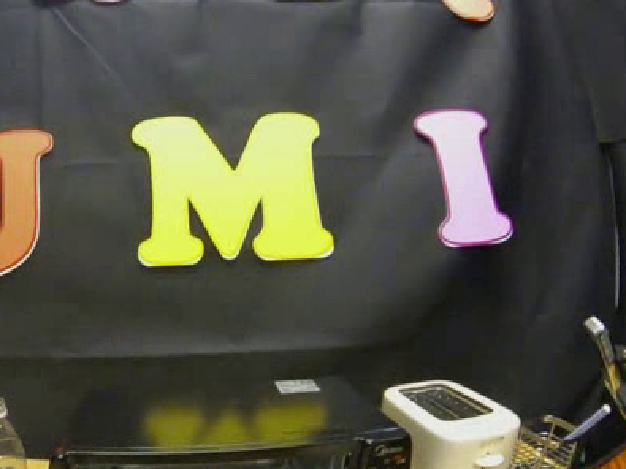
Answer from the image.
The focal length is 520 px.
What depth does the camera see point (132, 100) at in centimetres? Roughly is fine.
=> 83 cm
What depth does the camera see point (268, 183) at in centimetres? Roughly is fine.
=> 88 cm
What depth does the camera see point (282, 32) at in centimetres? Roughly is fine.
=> 93 cm
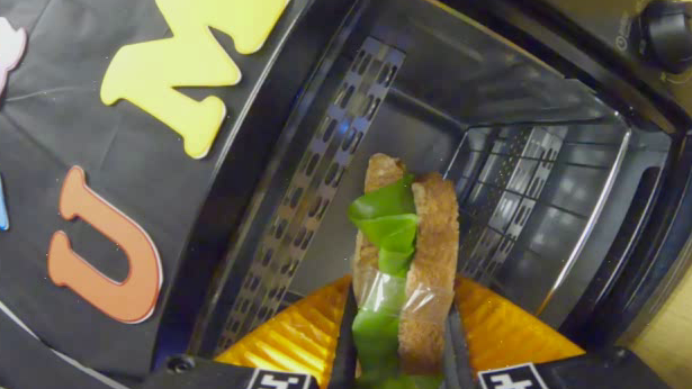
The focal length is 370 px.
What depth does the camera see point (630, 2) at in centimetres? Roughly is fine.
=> 9 cm
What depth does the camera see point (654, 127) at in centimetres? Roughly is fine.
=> 11 cm
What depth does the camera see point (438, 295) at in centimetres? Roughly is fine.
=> 11 cm
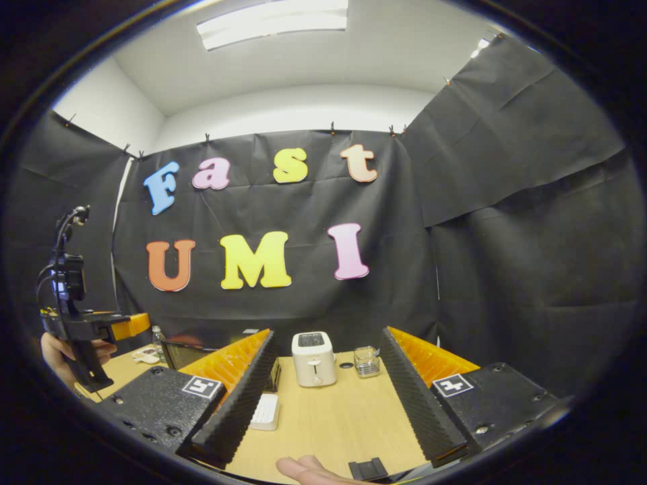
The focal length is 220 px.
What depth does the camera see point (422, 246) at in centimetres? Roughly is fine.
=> 107 cm
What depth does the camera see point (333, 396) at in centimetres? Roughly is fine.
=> 48 cm
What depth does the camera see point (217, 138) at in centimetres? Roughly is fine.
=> 114 cm
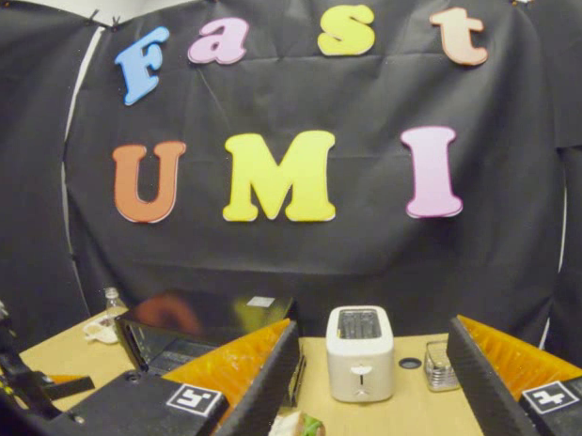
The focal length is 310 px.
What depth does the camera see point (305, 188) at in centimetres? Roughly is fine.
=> 89 cm
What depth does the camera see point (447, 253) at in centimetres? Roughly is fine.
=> 80 cm
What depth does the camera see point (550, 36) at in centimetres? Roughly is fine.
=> 56 cm
